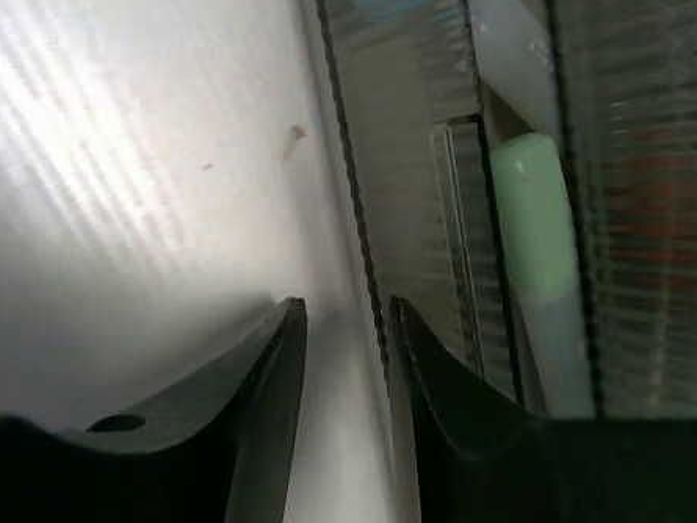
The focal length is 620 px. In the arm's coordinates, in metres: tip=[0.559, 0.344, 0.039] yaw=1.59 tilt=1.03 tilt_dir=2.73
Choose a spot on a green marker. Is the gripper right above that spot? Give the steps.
Green marker: at (536, 266)
Spot straight below the gripper: (317, 307)
Offset right in the picture ~ 0.017 m
Offset up in the picture ~ 0.013 m
Picture right, in the arm's axes = (cos(yaw), sin(yaw)) = (cos(1.59), sin(1.59)) = (-0.019, 1.000)
Picture up, in the arm's axes = (-sin(yaw), cos(yaw)) = (-1.000, -0.019)
Move = offset right * picture right + offset up * picture up = 0.017 * (-0.019, 1.000) + 0.013 * (-1.000, -0.019) = (-0.013, 0.017) m
Target = tip + move = (0.559, 0.344) + (-0.013, 0.017) = (0.546, 0.361) m
Distance to move = sqrt((-0.013)**2 + 0.017**2) = 0.021 m
Lined up (within 0.02 m)? 0.021 >= 0.02, so no
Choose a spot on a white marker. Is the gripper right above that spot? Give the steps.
White marker: at (512, 32)
Spot straight below the gripper: (317, 307)
Offset right in the picture ~ 0.009 m
Offset up in the picture ~ 0.058 m
Picture right, in the arm's axes = (cos(yaw), sin(yaw)) = (cos(1.59), sin(1.59)) = (-0.019, 1.000)
Picture up, in the arm's axes = (-sin(yaw), cos(yaw)) = (-1.000, -0.019)
Move = offset right * picture right + offset up * picture up = 0.009 * (-0.019, 1.000) + 0.058 * (-1.000, -0.019) = (-0.058, 0.008) m
Target = tip + move = (0.559, 0.344) + (-0.058, 0.008) = (0.501, 0.352) m
Distance to move = sqrt((-0.058)**2 + 0.008**2) = 0.059 m
Lined up (within 0.02 m)? 0.059 >= 0.02, so no
